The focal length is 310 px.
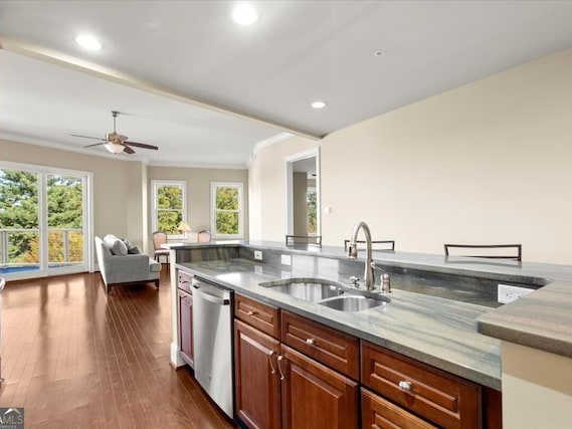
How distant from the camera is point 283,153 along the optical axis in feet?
19.6

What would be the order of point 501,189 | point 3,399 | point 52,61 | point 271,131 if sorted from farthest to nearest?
point 271,131 > point 501,189 > point 52,61 > point 3,399

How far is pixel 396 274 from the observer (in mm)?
1674

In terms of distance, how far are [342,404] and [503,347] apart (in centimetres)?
68

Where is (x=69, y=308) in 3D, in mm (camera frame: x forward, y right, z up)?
(4112, -2923, -1277)

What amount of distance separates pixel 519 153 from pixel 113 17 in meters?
3.70

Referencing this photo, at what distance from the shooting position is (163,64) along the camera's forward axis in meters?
2.78

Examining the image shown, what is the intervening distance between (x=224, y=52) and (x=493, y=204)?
305 cm

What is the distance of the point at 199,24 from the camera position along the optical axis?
222 cm

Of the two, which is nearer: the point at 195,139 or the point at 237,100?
the point at 237,100

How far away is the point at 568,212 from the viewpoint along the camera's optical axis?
2.79 meters

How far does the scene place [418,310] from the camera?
1.29 metres

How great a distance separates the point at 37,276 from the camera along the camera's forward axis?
6.00 meters

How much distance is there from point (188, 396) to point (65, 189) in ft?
20.3

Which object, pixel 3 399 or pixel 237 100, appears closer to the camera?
pixel 3 399

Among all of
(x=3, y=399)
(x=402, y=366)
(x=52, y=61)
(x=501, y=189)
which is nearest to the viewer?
(x=402, y=366)

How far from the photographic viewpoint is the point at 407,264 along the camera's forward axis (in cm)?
162

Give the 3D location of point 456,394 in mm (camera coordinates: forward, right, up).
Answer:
(821, 452, -476)

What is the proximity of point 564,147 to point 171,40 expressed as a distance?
3506 millimetres

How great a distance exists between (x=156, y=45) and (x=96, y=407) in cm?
269

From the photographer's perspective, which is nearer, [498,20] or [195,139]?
[498,20]

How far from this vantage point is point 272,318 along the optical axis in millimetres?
1482

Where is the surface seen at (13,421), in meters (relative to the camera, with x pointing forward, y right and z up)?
(1.61, -1.44, -1.10)
